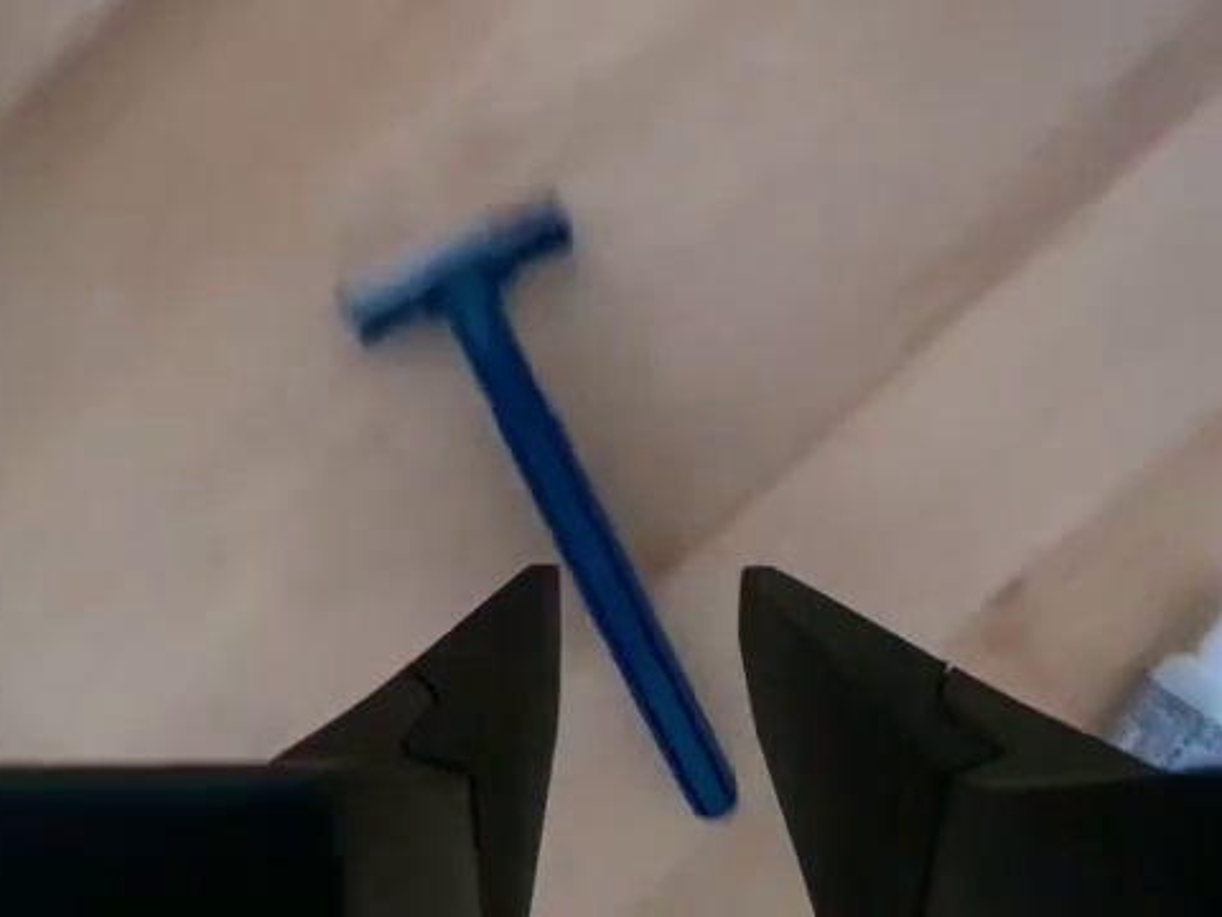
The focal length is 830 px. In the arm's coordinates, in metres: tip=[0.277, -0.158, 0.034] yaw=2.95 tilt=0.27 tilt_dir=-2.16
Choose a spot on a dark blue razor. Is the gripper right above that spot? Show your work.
Dark blue razor: at (546, 459)
Going straight down, the gripper lands at: (620, 560)
Offset right in the image ≈ -0.013 m
Offset up in the image ≈ 0.018 m
Image right, in the arm's axes = (cos(yaw), sin(yaw)) = (cos(2.95), sin(2.95)) = (-0.982, 0.190)
Image up, in the arm's axes = (-sin(yaw), cos(yaw)) = (-0.190, -0.982)
Move = offset right × image right + offset up × image up = -0.013 × (-0.982, 0.190) + 0.018 × (-0.190, -0.982) = (0.009, -0.020) m
Target = tip + move = (0.277, -0.158) + (0.009, -0.020) = (0.286, -0.178) m
Length of the move = √(0.009² + (-0.020)²) = 0.022 m
Lined up (within 0.02 m)? 0.022 ≥ 0.02, so no
